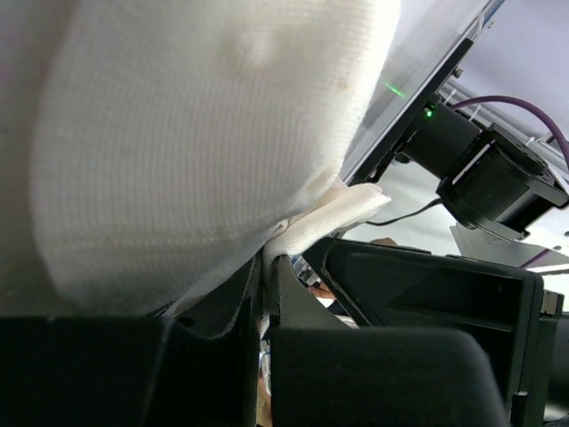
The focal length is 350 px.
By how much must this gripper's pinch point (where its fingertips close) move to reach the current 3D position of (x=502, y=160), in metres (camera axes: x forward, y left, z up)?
(0.156, -0.201, 0.067)

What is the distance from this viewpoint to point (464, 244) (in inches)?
31.94

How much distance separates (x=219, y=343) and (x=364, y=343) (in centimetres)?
2.0

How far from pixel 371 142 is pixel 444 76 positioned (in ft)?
0.381

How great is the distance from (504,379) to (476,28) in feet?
1.186

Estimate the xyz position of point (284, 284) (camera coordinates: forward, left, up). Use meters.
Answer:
(0.102, 0.000, -0.020)

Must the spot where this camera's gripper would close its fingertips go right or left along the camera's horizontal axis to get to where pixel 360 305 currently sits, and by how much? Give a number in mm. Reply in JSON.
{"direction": "right", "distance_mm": 38}

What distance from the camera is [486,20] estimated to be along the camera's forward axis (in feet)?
1.364

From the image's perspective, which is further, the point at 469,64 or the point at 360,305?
the point at 469,64

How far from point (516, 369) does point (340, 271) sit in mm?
79

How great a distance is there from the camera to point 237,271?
0.114 m

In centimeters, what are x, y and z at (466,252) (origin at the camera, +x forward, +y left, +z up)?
(80.4, -42.6, -8.5)

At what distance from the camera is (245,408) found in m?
0.075

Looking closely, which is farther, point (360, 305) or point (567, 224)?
point (567, 224)

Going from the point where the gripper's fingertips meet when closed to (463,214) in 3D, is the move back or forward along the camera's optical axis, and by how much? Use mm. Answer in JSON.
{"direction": "forward", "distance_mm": 191}

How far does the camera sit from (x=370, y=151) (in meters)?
0.321

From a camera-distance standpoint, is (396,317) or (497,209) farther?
(497,209)

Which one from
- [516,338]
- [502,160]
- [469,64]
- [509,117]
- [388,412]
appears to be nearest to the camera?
[388,412]

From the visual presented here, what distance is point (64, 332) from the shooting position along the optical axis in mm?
34

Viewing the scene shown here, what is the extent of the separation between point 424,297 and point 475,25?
336 millimetres

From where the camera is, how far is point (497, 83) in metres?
0.599

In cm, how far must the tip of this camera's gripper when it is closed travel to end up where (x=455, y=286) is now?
8.1

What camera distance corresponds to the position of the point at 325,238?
6.12 inches

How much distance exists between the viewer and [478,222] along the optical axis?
0.335m

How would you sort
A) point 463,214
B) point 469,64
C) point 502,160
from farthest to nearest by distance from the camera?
point 469,64
point 463,214
point 502,160

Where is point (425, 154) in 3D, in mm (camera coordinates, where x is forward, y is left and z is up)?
(357, -146, 63)

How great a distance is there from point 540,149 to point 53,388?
32.13 inches
